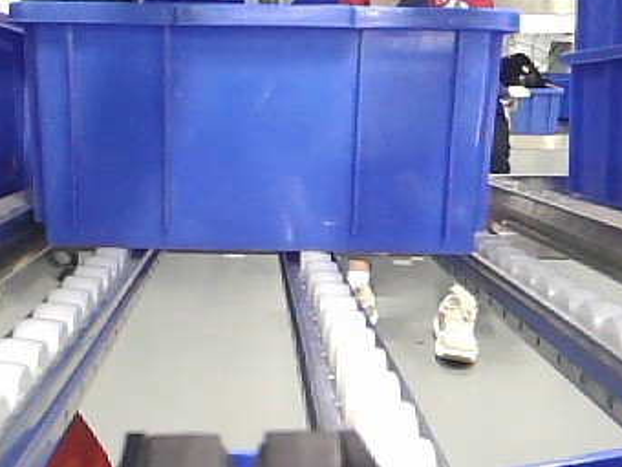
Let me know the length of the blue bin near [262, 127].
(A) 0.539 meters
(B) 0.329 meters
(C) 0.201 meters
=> B
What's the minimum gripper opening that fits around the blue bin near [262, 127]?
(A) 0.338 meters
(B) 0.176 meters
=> B
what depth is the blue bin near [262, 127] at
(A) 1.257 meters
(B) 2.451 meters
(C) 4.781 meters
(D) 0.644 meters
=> D
